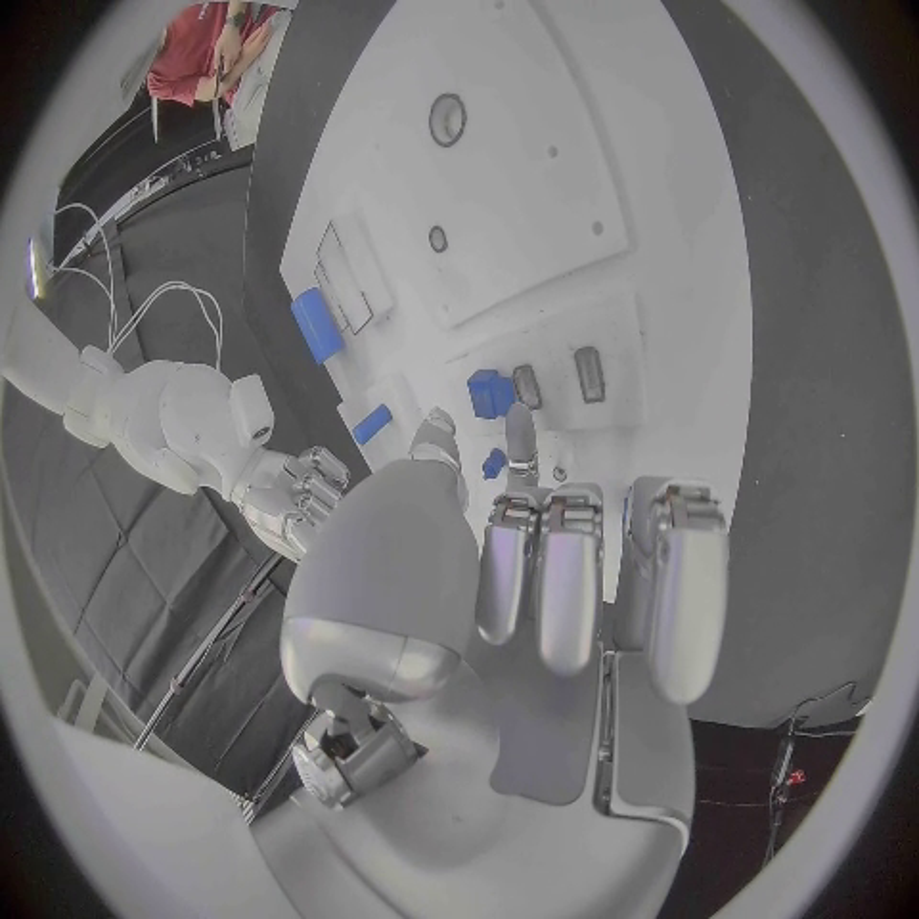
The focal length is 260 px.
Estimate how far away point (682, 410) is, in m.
0.103
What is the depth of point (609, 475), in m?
0.150
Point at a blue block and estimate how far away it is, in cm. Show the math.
Position in the image: (320, 330)
Edges: (301, 293), (332, 355)
Size in the image = sqrt((332 - 301)^2 + (355 - 293)^2) = 69 px
True size: about 6.2 cm
Depth = focal length * true size / size in the image = 260 * 6.2 / 69 = 23.4 cm
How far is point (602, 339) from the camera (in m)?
0.108
